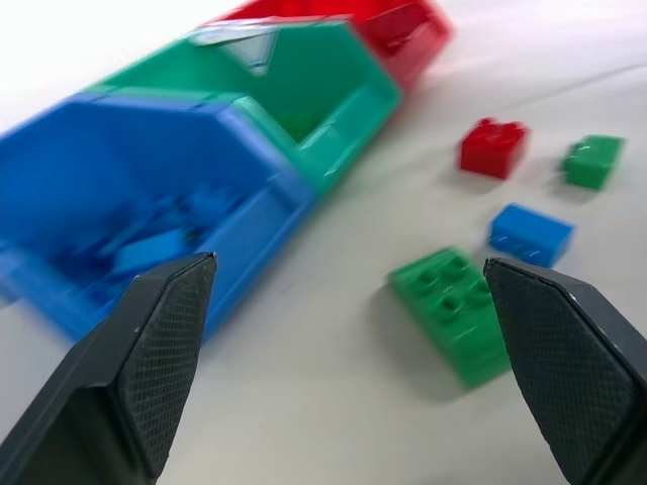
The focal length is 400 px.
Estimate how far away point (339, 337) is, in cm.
17.9
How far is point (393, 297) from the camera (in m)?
0.19
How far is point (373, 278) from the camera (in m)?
0.20
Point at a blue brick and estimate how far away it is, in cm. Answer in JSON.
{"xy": [531, 236], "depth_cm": 18.6}
